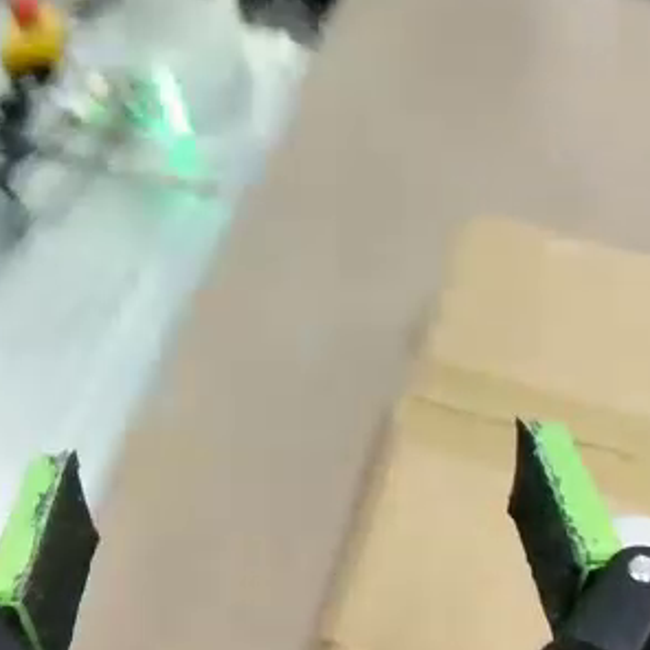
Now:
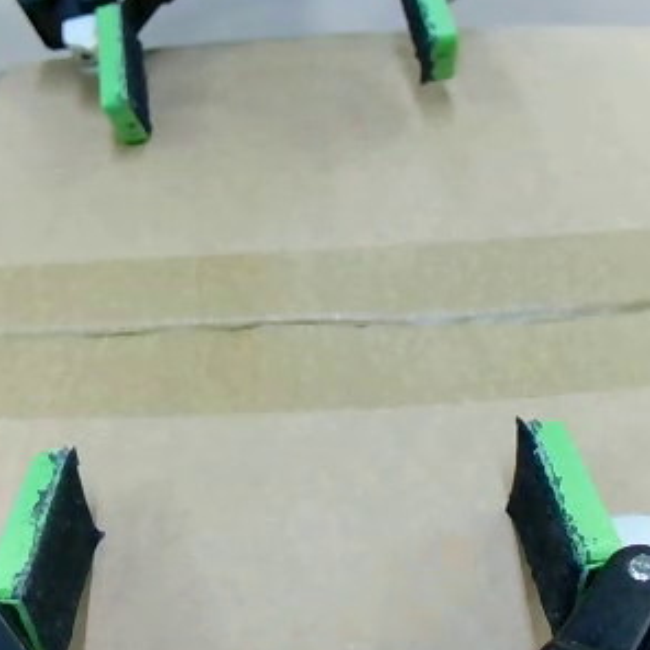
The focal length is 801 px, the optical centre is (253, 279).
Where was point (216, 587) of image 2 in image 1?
hidden
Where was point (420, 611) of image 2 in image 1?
out of view
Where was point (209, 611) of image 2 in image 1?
hidden
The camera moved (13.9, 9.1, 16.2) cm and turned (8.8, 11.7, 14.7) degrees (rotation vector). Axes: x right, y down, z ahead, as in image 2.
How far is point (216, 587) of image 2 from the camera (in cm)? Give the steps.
Same point in image 1: hidden, so can't triangulate
Estimated depth ≈ 15.0 cm
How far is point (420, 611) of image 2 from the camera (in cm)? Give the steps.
Same point in image 1: out of view, so can't triangulate
Estimated depth ≈ 14.3 cm
